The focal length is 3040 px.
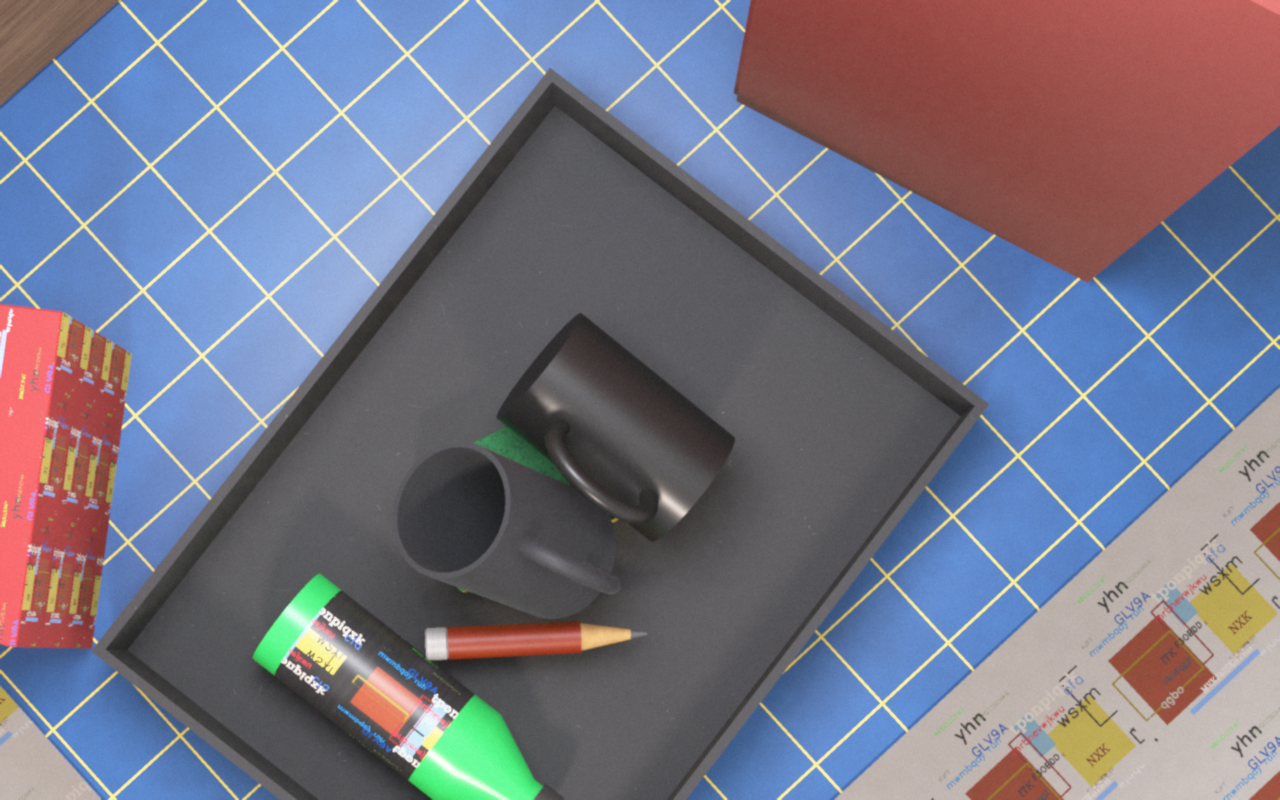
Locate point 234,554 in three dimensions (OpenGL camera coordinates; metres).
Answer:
(-0.227, -0.087, -1.701)

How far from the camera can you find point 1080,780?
245.5 cm

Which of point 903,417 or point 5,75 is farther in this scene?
point 5,75

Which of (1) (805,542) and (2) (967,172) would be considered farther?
(1) (805,542)

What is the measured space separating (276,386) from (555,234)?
179mm

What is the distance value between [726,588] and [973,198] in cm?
25.7

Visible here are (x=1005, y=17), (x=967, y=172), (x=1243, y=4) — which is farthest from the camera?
(x=967, y=172)

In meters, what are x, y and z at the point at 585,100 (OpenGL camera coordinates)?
(-0.030, 0.163, -1.651)

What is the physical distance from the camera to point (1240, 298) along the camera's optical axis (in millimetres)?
1718

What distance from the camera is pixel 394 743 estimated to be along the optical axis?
1639 mm

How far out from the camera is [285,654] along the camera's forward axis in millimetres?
1642

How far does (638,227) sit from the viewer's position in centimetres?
171.7

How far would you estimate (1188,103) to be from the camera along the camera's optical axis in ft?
4.09

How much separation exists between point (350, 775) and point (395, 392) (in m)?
0.21

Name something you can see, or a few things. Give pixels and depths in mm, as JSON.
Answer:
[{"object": "marker", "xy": [520, 639], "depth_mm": 1654}]

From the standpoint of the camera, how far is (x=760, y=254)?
168.6 cm

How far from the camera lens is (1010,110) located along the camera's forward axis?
4.644 ft

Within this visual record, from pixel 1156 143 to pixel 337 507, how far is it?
22.33 inches
